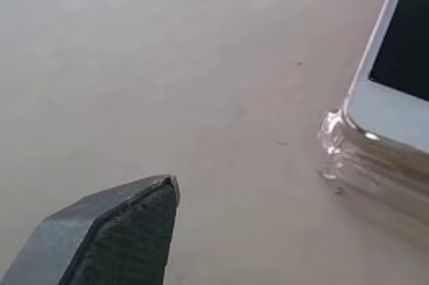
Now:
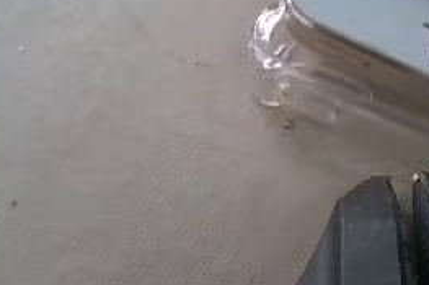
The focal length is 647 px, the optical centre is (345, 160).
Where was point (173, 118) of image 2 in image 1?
[262, 178]
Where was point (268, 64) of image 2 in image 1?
[330, 150]
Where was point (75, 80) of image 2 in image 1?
[198, 147]
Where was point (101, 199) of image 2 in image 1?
[211, 227]
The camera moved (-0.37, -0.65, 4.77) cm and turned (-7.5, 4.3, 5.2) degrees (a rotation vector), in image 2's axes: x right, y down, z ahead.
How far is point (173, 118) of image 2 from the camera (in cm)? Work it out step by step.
Match in image 1: (262, 178)
Lens distortion: small
Without the rotation = (262, 178) rotated by (7.5, -4.3, -5.2) degrees = (210, 103)
Shift in x = 210 - 173 = 37 px
Pixels from centre = 210 - 345 = -135 px
Depth = (focal length × move right - pixels from centre × move ahead) / shift = (647 × (-0.37) - (-135) × 4.77) / 37 = (-239.39 - (-643.95)) / 37 = 404.56 / 37 = 10.9 cm
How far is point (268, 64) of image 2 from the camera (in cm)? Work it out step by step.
Match in image 1: (330, 150)
Lens distortion: small
Without the rotation = (330, 150) rotated by (7.5, -4.3, -5.2) degrees = (276, 68)
Shift in x = 276 - 268 = 8 px, too small to triangulate
Depth ≈ 11.6 cm
